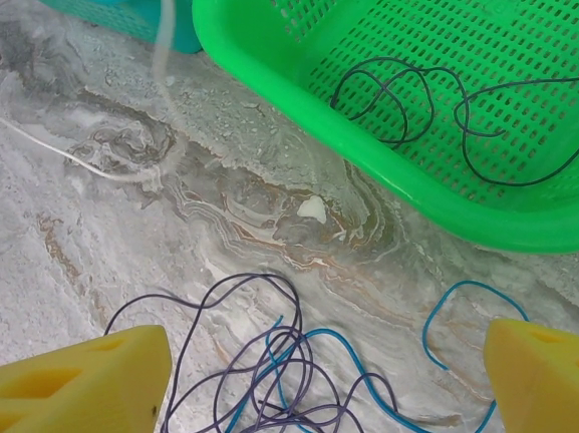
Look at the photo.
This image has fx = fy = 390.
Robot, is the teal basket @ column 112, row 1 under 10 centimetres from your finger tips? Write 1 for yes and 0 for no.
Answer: 0
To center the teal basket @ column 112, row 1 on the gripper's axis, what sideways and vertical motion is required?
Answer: 12.6 centimetres left, 7.7 centimetres up
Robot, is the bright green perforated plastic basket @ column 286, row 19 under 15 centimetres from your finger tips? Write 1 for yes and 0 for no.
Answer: 0
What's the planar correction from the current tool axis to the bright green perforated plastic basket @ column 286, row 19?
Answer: 2.6 centimetres left, 6.5 centimetres up
